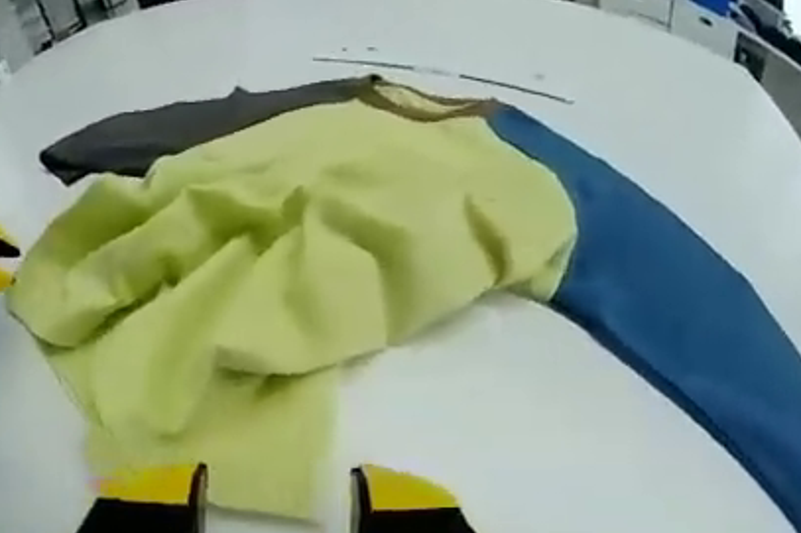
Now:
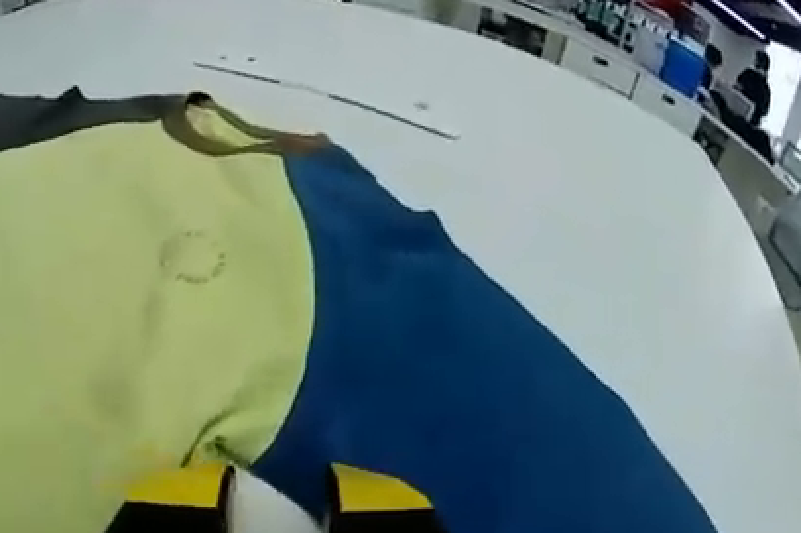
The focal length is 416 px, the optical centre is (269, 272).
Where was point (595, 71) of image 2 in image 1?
[633, 6]
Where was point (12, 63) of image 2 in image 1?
[106, 85]
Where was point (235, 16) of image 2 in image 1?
[313, 9]
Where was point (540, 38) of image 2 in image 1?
out of view
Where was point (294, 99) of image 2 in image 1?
[429, 81]
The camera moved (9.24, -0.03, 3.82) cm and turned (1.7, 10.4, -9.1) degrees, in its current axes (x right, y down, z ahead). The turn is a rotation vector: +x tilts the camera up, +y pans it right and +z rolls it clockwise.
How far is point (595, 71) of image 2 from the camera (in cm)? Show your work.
In image 1: (633, 6)
Lens distortion: too large to triangulate
Depth by eye ≈ 131.9 cm
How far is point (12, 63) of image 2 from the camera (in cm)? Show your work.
In image 1: (106, 85)
Lens distortion: too large to triangulate
Depth by eye ≈ 51.0 cm
